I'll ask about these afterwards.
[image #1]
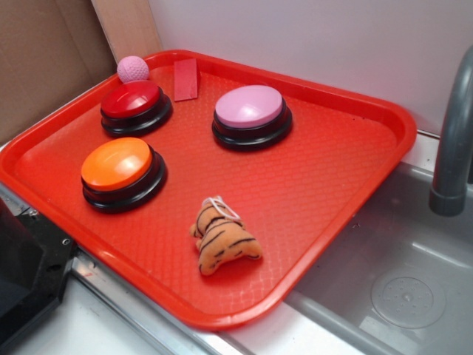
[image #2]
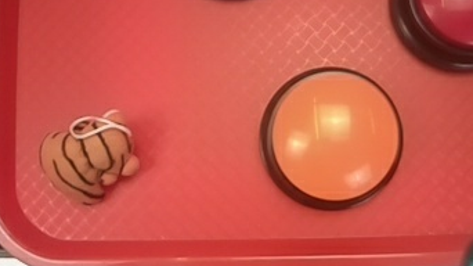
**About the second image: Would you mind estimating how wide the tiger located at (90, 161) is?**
Looks like 5.4 centimetres.

